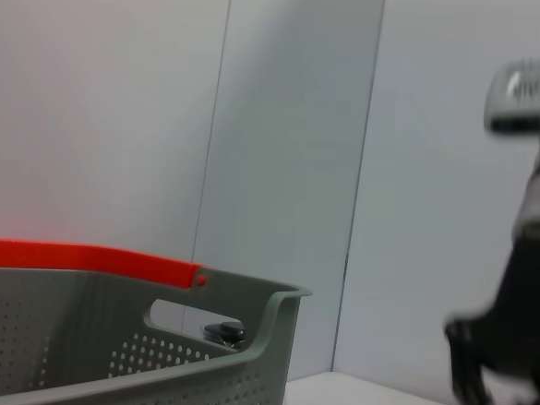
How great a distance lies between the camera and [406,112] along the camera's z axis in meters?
0.959

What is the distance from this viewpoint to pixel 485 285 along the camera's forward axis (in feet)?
2.854

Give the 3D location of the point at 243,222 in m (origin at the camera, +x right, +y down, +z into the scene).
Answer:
(-0.035, 0.027, 0.736)

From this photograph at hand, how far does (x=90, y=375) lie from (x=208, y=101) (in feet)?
1.074

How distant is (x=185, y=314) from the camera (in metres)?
0.675

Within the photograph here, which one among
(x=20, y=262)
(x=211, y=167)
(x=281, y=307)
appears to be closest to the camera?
(x=281, y=307)

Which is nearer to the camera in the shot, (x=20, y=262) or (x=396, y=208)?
(x=20, y=262)

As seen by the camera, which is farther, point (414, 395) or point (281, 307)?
point (414, 395)

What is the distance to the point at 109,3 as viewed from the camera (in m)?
0.545

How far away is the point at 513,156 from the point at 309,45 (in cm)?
35.6

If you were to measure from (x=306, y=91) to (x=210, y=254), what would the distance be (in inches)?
11.61

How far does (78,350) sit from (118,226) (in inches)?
5.02

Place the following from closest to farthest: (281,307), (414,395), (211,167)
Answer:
(281,307), (211,167), (414,395)

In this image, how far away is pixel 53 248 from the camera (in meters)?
0.498

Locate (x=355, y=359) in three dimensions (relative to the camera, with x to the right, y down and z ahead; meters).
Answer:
(0.145, 0.267, 0.954)

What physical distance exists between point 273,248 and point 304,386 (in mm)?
227

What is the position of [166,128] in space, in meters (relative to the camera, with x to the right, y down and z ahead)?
(-0.113, -0.081, 0.615)

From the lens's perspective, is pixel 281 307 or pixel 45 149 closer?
pixel 281 307

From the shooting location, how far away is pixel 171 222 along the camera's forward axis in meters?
0.633

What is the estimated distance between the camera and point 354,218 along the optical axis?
3.219 feet

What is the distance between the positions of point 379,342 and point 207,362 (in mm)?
684

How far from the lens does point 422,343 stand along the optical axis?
905mm

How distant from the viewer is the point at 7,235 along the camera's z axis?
0.481m
